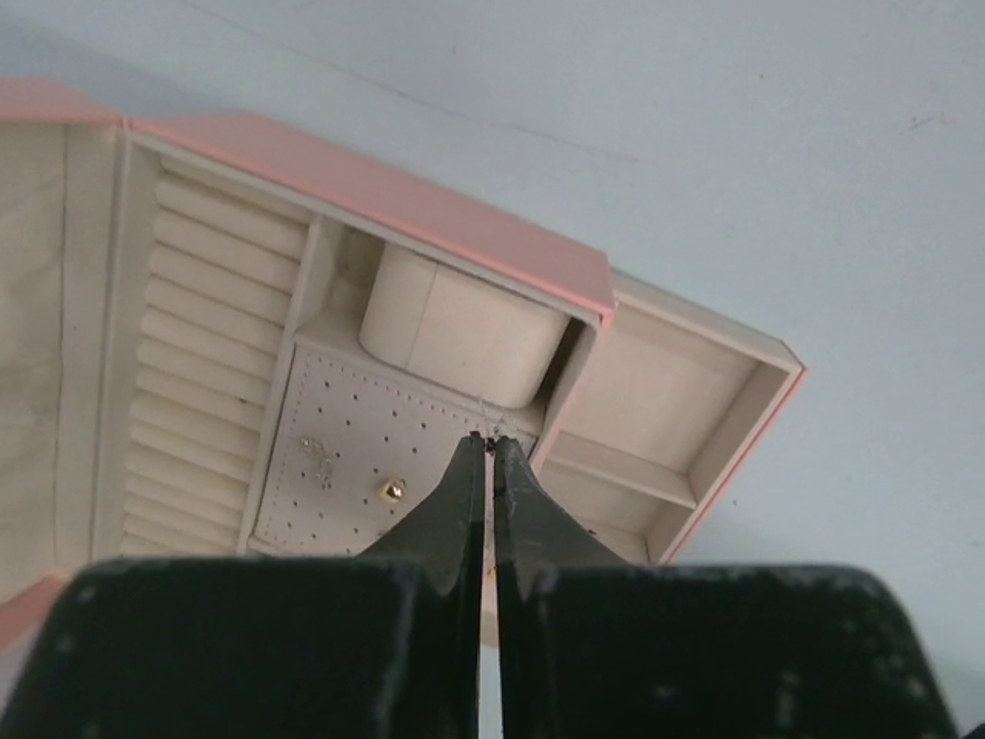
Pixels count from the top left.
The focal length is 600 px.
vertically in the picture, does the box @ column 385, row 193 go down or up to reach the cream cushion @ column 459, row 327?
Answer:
down
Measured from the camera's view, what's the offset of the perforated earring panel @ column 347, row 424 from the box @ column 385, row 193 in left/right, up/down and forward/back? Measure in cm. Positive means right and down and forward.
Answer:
(-1.8, 8.6, 1.5)
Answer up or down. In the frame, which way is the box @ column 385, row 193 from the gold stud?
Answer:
up
